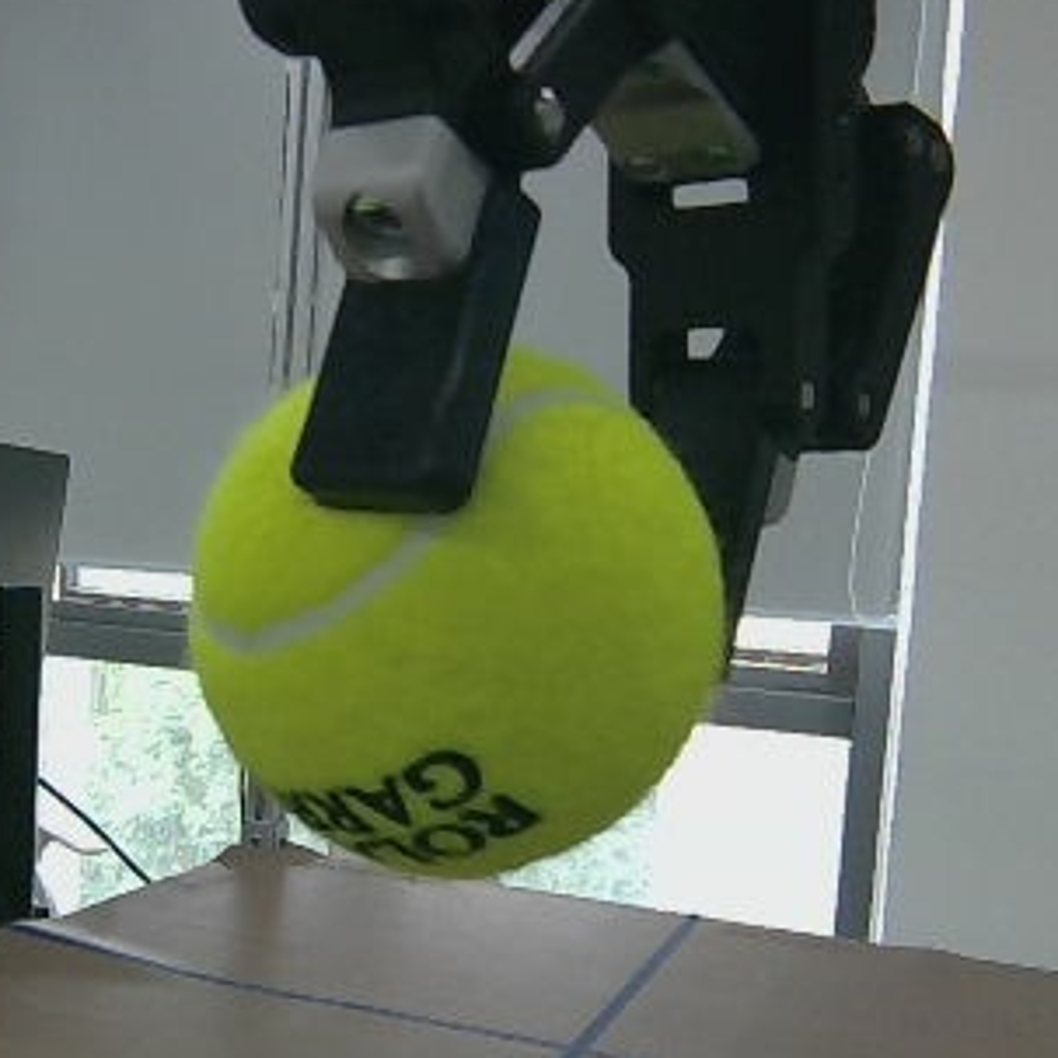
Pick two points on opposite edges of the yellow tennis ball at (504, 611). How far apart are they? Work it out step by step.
True size ≈ 6.2 cm
Endpoints: (198, 666), (717, 574)
Size in pixels = √((717 - 198)² + (666 - 574)²) = 527 px
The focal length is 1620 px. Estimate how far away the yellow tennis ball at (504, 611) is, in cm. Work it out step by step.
Distance = focal length × true size / size in pixels = 1620 × 6.2 / 527 = 19.1 cm
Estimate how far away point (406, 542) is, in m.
0.181
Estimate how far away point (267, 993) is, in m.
1.005
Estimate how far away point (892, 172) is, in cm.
24.4
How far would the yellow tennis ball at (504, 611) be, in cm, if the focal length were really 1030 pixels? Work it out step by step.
Distance = focal length × true size / size in pixels = 1030 × 6.2 / 527 = 12.1 cm
